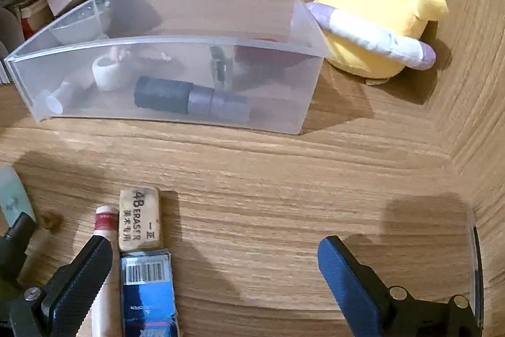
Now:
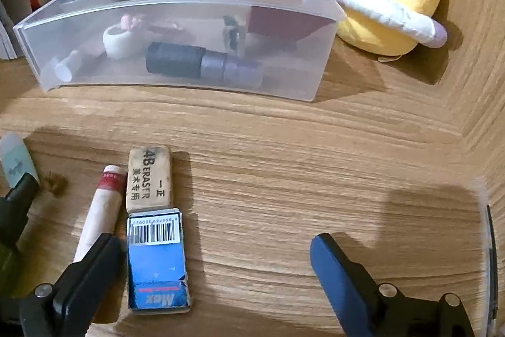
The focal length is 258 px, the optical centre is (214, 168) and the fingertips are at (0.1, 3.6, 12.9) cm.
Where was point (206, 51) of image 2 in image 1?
[193, 86]
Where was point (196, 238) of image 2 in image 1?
[185, 276]
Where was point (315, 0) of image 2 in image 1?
[302, 27]
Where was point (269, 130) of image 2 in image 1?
[255, 166]
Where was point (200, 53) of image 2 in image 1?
[188, 89]
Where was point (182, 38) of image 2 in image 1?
[171, 68]
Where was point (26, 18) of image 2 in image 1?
[17, 50]
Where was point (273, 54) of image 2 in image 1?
[261, 84]
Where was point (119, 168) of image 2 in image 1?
[111, 207]
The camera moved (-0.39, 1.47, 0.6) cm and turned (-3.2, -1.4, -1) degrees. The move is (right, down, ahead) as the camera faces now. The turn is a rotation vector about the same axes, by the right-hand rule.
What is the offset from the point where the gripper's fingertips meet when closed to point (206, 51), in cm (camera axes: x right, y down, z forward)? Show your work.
In image 1: (193, 86)
Lens distortion: too large to triangulate
Estimated depth ~ 16.2 cm
Right of the camera ~ -0.5 cm
Down from the camera ~ -8.0 cm
From the fingertips = (right, down, depth) - fingertips = (-0.5, -8.0, 16.2) - (0.1, 3.6, 12.9) = (-0.6, -11.6, 3.3) cm
Between the fingers? no
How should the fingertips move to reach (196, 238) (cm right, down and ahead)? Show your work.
In image 1: (185, 276)
Lens distortion: too large to triangulate
Estimated depth ~ 12.4 cm
Right of the camera = (x - centre x) * depth / focal length = (196 - 214) * 12.4 / 258 = -0.9 cm
Down from the camera = (y - centre y) * depth / focal length = (238 - 168) * 12.4 / 258 = 3.4 cm
From the fingertips = (right, down, depth) - fingertips = (-0.9, 3.4, 12.4) - (0.1, 3.6, 12.9) = (-1.0, -0.2, -0.5) cm
Between the fingers? yes
